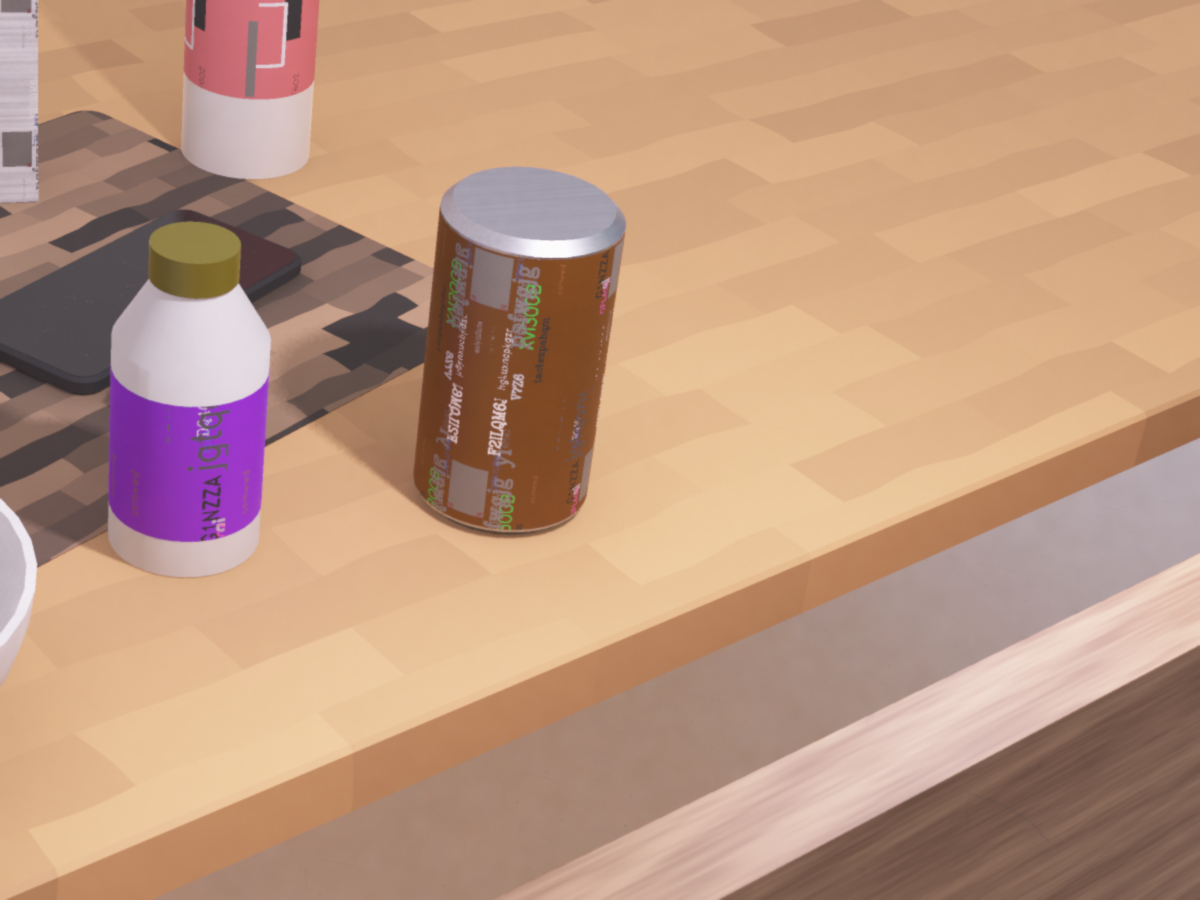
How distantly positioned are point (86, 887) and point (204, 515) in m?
0.15

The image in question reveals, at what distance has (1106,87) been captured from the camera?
4.325ft

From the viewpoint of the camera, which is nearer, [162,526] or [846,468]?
[162,526]

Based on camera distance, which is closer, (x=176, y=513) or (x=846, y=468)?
(x=176, y=513)

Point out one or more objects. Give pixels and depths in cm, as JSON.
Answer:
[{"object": "bottle", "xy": [188, 410], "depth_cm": 78.1}]

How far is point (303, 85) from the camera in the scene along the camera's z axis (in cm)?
107.7

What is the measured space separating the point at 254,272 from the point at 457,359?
194 millimetres

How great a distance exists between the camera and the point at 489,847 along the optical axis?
1886 mm

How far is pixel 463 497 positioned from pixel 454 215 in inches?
4.22

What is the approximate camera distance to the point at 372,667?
788 mm

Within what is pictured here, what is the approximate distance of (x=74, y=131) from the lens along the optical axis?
43.49 inches

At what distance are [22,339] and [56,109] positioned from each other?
236 millimetres

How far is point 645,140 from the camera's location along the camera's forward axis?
1179mm

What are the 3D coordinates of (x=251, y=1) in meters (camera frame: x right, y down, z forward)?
(-0.154, -0.199, 1.039)

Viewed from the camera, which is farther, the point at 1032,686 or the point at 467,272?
the point at 467,272

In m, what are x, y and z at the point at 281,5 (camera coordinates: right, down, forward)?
(-0.142, -0.198, 1.044)

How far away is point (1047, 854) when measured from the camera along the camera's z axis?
1.499ft

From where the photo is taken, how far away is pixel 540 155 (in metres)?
1.15
